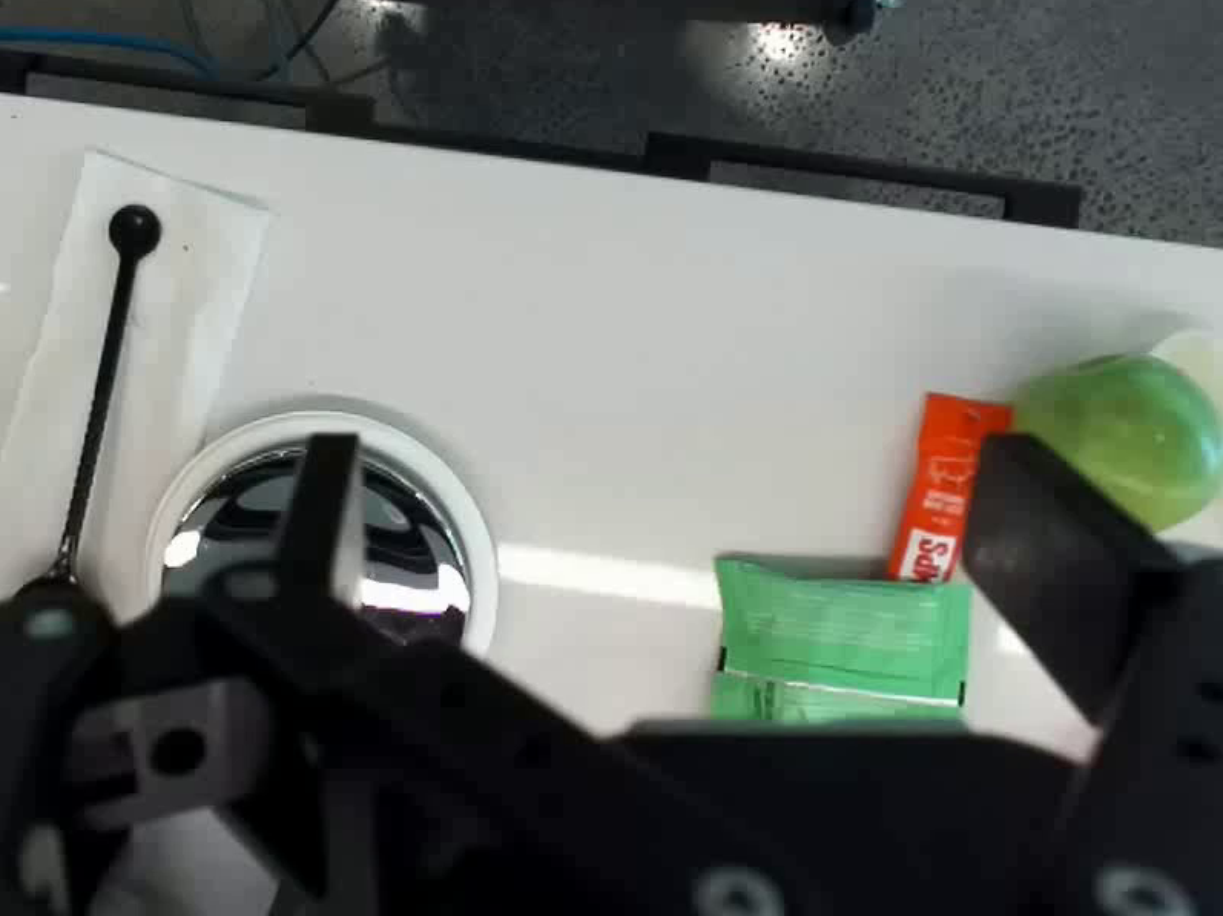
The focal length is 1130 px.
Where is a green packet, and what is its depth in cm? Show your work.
Pixel: (840, 649)
Opposite edges: (723, 635), (967, 662)
Size in pixels = sqrt((967 - 723)**2 + (662 - 635)**2) = 245 px
Real size ~ 9.6 cm
Distance from the camera = focal length * real size / size in pixels = 1130 * 9.6 / 245 = 44.3 cm
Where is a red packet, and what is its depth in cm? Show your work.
Pixel: (935, 545)
Opposite edges: (929, 582), (971, 401)
Size in pixels = sqrt((971 - 929)**2 + (582 - 401)**2) = 186 px
Real size ~ 7.6 cm
Distance from the camera = focal length * real size / size in pixels = 1130 * 7.6 / 186 = 46.2 cm
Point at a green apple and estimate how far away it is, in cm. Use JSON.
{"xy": [1119, 411], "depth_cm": 40.1}
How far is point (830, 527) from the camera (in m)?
0.47
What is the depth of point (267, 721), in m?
0.11
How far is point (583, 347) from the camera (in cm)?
46.9
